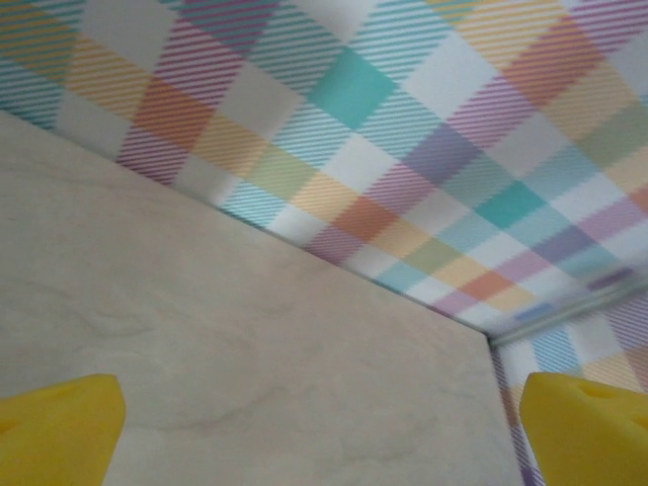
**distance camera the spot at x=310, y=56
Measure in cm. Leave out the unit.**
48.2

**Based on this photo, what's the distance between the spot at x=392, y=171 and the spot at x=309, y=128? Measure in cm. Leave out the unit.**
14.9

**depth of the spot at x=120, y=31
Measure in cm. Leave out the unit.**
46.2

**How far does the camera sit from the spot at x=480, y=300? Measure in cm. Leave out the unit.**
90.5

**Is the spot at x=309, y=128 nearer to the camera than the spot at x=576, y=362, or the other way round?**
spot at x=309, y=128

